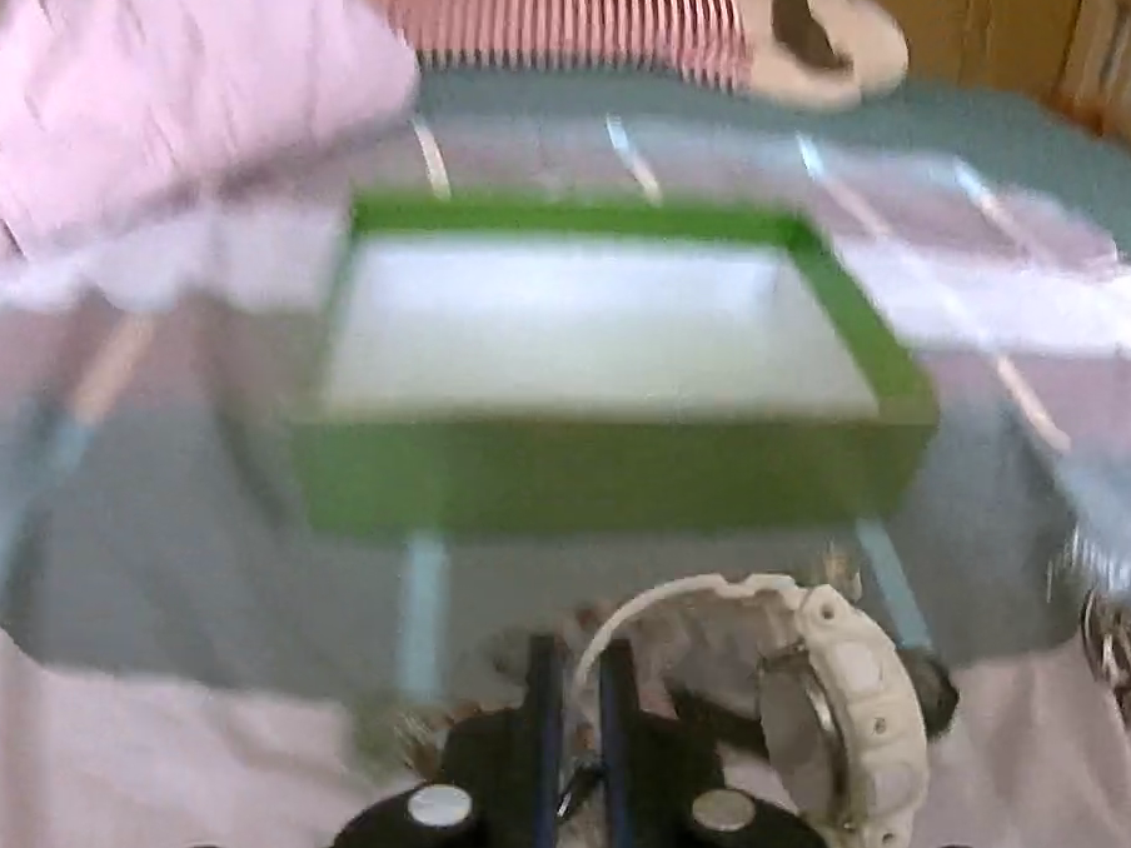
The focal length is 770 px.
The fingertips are 13 cm off the bed.
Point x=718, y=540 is 0 cm above the bed.
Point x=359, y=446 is 5 cm above the bed.
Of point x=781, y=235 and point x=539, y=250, point x=781, y=235 is higher.
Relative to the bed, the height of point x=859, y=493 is 2 cm.
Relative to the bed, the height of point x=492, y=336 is 0 cm.
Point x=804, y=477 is 3 cm above the bed.
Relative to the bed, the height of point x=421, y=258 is 3 cm.
